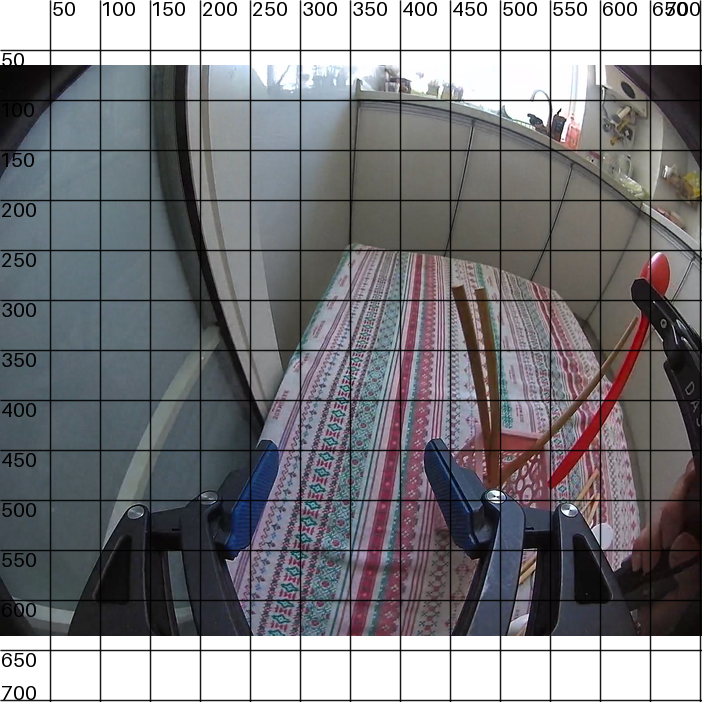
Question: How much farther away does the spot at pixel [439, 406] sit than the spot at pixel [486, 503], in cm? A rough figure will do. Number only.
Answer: 25

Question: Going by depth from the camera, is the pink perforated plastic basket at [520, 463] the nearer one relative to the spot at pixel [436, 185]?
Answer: Yes.

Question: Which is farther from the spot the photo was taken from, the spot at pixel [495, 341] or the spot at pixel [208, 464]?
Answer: spot at pixel [495, 341]

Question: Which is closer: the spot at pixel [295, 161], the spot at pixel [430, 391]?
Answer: spot at pixel [430, 391]

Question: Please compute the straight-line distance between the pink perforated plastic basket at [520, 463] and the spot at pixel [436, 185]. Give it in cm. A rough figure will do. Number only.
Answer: 96

